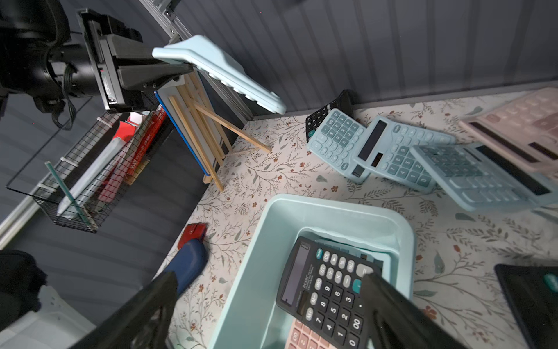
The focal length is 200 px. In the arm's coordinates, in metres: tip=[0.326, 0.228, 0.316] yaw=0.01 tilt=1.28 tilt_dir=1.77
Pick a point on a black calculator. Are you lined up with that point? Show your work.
Black calculator: pixel (318, 295)
Where the gripper would land if lowered straight down: (383, 341)
Offset right in the picture: about -0.070 m
Offset up in the picture: about 0.054 m
Picture right, in the arm's axes = (cos(yaw), sin(yaw)) = (cos(0.01), sin(0.01)) = (1.000, 0.010)
Picture up, in the arm's axes = (-sin(yaw), cos(yaw)) = (-0.010, 1.000)
Move = offset right * picture right + offset up * picture up = -0.070 * (1.000, 0.010) + 0.054 * (-0.010, 1.000) = (-0.071, 0.053) m
New position = tip + move = (0.326, 0.228) + (-0.071, 0.053) = (0.255, 0.281) m
Length of the move = sqrt((-0.071)^2 + 0.053^2) = 0.089 m
Lined up (within 0.02 m)? 0.089 >= 0.02, so no
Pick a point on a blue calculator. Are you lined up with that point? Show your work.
Blue calculator: pixel (361, 150)
Where the gripper would land if lowered straight down: (383, 341)
Offset right in the picture: about 0.070 m, ignoring height (the point only appears left of the landing spot because of the viewpoint)
Offset up in the picture: about 0.291 m
Picture right, in the arm's axes = (cos(yaw), sin(yaw)) = (cos(0.01), sin(0.01)) = (1.000, 0.010)
Picture up, in the arm's axes = (-sin(yaw), cos(yaw)) = (-0.010, 1.000)
Move = offset right * picture right + offset up * picture up = 0.070 * (1.000, 0.010) + 0.291 * (-0.010, 1.000) = (0.067, 0.292) m
New position = tip + move = (0.326, 0.228) + (0.067, 0.292) = (0.393, 0.520) m
Length of the move = sqrt(0.067^2 + 0.292^2) = 0.300 m
Lined up (within 0.02 m)? 0.300 >= 0.02, so no
